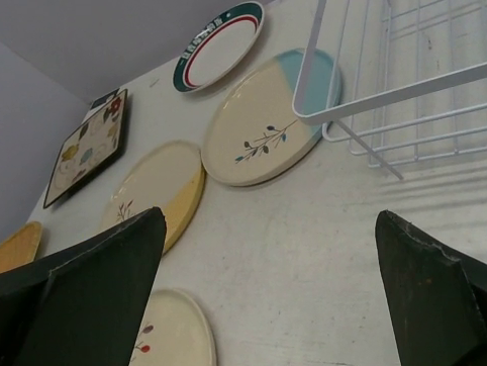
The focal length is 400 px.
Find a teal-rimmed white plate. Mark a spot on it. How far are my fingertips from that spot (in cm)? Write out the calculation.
Where the fingertips would meet: at (269, 218), depth ≈ 14.9 cm
Teal-rimmed white plate: at (228, 36), depth ≈ 69.8 cm
Forward = object depth - fingertip depth = 69.8 - 14.9 = 54.9 cm
Right of the fingertips ≈ -9.5 cm
Down from the fingertips ≈ -25.8 cm
Total distance = sqrt(forward^2 + right^2 + down^2) = sqrt(54.9^2 + (-9.5)^2 + (-25.8)^2) = 61.4 cm
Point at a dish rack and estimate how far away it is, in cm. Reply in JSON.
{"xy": [466, 31], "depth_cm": 38.8}
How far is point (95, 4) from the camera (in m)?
0.773
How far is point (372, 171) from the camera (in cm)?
36.5
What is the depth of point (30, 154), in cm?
88.9
